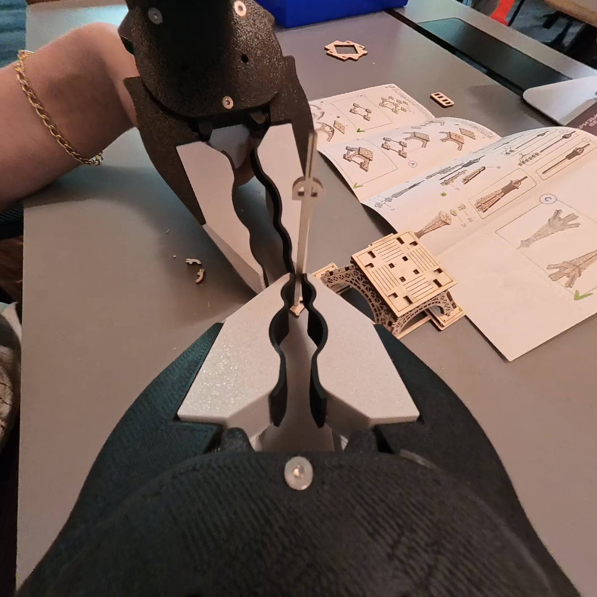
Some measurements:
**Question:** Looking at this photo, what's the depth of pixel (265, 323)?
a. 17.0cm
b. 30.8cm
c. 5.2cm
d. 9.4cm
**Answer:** d.

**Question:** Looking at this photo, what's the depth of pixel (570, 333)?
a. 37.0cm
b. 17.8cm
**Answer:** b.

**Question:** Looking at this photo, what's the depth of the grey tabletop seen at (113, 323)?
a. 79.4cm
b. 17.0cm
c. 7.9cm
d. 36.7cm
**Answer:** b.

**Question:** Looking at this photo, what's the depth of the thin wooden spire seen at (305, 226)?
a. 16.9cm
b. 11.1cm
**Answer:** b.

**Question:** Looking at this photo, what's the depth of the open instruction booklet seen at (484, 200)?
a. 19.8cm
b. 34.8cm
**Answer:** a.

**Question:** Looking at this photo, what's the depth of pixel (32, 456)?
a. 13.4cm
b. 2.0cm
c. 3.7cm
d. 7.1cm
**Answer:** a.

